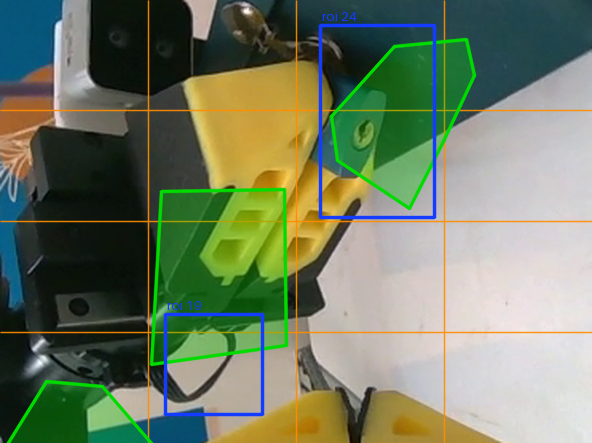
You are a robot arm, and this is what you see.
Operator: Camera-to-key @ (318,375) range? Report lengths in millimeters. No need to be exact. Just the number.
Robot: 726
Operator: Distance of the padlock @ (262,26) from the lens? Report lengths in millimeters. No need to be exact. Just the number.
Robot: 173
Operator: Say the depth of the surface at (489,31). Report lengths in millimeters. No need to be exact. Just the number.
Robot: 126
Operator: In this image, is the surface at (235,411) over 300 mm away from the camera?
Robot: yes
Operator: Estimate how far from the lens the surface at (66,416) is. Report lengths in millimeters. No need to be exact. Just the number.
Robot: 283
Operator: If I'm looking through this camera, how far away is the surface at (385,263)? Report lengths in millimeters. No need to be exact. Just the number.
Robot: 472
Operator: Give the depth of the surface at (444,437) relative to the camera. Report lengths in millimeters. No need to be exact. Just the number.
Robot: 76
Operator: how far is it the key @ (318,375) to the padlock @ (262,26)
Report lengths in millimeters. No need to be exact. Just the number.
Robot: 601
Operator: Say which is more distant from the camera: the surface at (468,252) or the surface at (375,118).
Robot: surface at (468,252)
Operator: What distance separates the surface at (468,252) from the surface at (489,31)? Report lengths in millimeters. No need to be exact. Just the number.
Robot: 229
